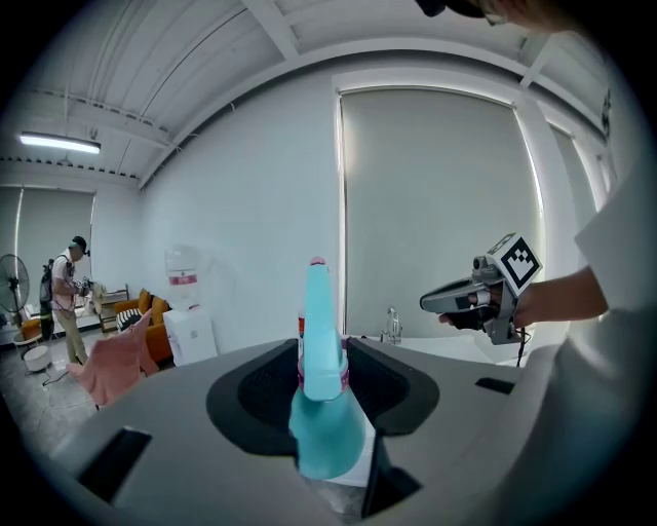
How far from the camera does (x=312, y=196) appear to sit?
0.82 m

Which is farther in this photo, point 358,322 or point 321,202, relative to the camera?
point 358,322

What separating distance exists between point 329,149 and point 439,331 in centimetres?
126.1

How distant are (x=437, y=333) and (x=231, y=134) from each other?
7.278 feet

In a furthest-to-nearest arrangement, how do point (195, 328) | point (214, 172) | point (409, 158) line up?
point (214, 172) → point (195, 328) → point (409, 158)

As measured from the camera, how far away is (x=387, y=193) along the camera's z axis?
0.83m

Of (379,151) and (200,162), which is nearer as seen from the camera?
(379,151)

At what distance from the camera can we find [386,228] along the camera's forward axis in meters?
0.84

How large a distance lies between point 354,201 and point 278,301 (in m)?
0.76

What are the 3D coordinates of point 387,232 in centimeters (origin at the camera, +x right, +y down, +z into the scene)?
(34.0, -17.6, 84.5)

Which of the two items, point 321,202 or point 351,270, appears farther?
point 351,270

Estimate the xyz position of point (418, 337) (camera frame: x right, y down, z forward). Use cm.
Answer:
(54.1, 44.6, 80.2)

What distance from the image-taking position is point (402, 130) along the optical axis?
779 millimetres

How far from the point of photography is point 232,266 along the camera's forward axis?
101.1 cm

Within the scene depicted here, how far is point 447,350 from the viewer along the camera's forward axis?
60.1 centimetres

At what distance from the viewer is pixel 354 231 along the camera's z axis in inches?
35.34

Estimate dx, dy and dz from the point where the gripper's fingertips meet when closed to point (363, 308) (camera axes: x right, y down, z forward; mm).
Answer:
(207, 220, 788)

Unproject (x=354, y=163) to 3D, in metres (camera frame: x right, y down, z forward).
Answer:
(0.170, -0.635, 0.881)

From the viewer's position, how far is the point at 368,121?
83.9 cm

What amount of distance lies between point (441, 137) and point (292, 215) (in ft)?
3.65

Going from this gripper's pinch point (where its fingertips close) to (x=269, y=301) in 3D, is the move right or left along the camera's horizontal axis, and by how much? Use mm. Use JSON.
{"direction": "left", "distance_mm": 377}

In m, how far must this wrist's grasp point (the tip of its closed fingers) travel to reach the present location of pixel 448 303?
0.22

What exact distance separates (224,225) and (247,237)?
11.21 inches

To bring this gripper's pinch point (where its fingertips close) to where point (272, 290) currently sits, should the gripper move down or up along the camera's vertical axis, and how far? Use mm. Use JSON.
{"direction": "down", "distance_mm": 112}

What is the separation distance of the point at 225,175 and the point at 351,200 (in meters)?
1.04

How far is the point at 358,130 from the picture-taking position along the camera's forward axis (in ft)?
2.83

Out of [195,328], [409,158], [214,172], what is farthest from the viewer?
[214,172]
